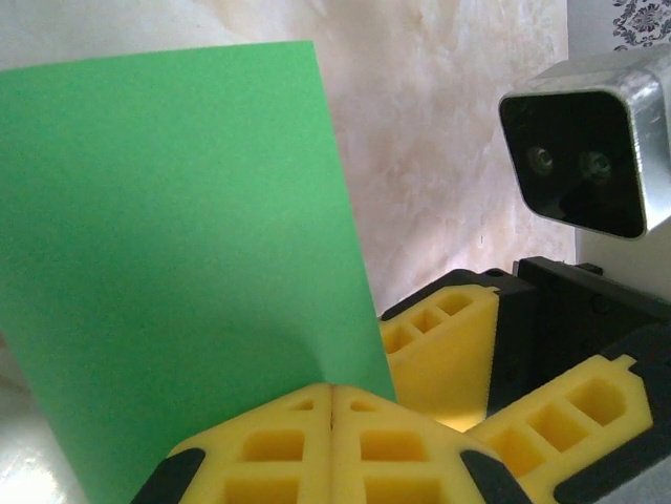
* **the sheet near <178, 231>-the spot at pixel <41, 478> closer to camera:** The sheet near <178, 231>
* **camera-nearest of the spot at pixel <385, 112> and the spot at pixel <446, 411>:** The spot at pixel <446, 411>
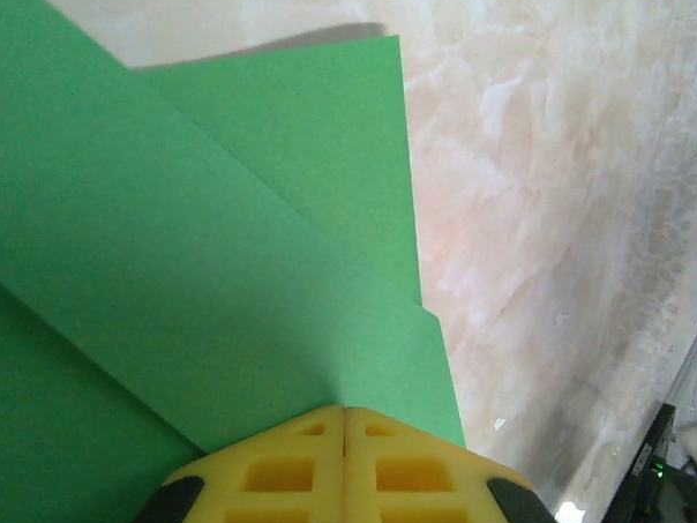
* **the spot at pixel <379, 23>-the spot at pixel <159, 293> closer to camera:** The spot at pixel <159, 293>
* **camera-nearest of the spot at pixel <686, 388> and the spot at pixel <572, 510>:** The spot at pixel <572, 510>
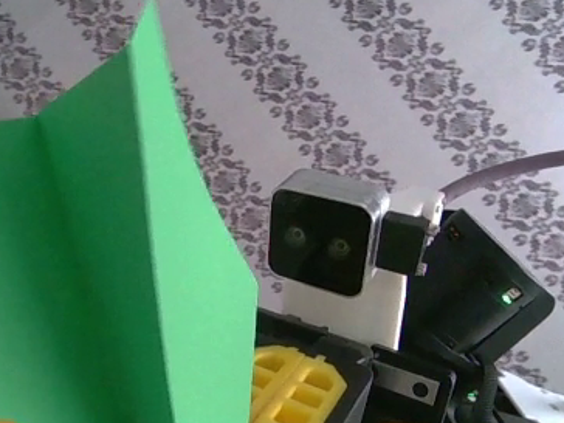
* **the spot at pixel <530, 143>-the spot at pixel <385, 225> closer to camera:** The spot at pixel <385, 225>
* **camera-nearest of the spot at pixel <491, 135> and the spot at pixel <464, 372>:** The spot at pixel <464, 372>
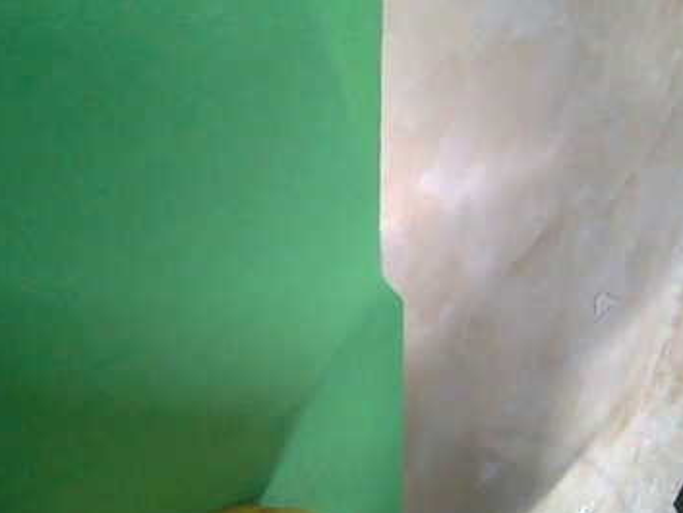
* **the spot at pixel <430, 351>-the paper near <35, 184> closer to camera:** The paper near <35, 184>
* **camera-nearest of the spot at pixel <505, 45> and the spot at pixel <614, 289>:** The spot at pixel <505, 45>
